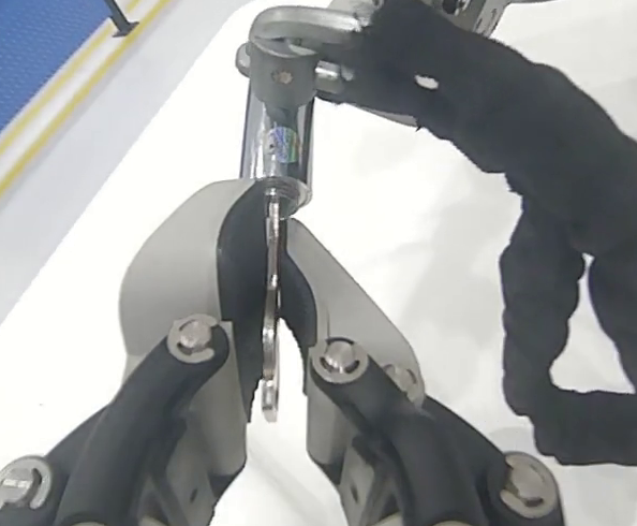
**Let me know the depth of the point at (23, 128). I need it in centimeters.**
around 258.7 centimeters

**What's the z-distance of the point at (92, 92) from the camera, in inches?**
around 105.5 inches

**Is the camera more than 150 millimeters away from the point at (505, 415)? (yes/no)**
yes

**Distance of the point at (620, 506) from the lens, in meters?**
around 0.270 meters

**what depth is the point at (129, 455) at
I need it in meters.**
around 0.074 meters

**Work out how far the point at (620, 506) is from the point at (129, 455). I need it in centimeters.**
around 27.9 centimeters

